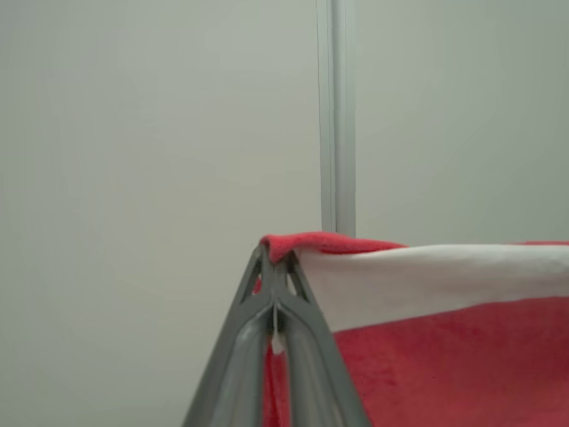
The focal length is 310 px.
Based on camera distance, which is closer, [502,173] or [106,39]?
[106,39]

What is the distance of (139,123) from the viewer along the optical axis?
1.349ft

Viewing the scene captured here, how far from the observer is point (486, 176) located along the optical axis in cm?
63.7

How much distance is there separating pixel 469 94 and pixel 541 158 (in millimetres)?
268

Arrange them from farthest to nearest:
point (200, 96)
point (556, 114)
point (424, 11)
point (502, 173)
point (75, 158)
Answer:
point (556, 114) > point (502, 173) > point (424, 11) > point (200, 96) > point (75, 158)

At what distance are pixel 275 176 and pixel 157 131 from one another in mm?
181

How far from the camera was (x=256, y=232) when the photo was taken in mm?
491

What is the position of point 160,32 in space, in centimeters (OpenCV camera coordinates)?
(-15.8, -23.1, 40.5)

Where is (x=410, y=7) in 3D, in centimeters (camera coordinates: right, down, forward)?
(20.8, -34.0, 52.8)

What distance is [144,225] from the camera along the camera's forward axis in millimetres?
421

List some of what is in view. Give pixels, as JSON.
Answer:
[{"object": "waistband", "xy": [479, 275]}]

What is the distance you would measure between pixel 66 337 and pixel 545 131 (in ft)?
3.236

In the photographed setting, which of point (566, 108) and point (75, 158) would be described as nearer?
point (75, 158)

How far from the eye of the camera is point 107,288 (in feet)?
1.325

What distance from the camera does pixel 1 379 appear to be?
353 millimetres

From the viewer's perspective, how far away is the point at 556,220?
0.721m

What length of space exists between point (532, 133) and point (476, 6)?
29.9 cm

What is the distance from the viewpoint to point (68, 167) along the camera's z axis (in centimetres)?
38.2
